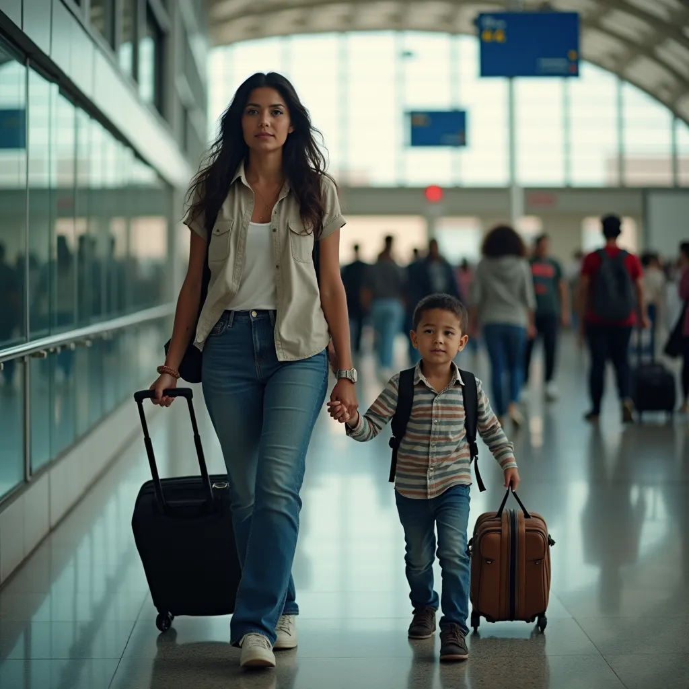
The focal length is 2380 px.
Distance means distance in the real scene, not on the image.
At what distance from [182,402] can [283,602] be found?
1917cm

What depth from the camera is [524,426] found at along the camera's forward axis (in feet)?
67.1

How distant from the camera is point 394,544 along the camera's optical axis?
11.0 meters

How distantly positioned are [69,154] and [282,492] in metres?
7.79

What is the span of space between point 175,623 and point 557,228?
67.8 m

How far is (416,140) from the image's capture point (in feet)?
160

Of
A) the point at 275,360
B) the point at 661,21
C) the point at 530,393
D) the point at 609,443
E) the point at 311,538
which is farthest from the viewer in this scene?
the point at 661,21

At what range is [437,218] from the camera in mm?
71750

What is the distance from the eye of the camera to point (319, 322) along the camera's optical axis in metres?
7.38

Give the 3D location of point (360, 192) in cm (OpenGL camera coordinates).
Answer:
(51, 469, -7369)

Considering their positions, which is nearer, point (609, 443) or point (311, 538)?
point (311, 538)

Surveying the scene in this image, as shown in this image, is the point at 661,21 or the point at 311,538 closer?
the point at 311,538

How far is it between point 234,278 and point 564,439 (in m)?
11.7

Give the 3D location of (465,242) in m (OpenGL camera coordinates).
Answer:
(3.83, 3.21, -75.12)

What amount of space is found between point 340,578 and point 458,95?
215 ft

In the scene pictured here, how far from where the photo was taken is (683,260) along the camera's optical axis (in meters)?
23.7

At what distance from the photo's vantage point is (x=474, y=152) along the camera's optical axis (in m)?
74.5

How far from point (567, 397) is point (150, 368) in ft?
15.5

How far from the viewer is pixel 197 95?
45.3 metres

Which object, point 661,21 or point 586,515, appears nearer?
point 586,515

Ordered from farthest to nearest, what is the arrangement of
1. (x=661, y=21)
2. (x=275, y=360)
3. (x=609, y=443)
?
(x=661, y=21) > (x=609, y=443) > (x=275, y=360)

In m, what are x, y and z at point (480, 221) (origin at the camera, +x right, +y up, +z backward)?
(4.26, 3.88, -74.81)

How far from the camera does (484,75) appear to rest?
32.5 meters
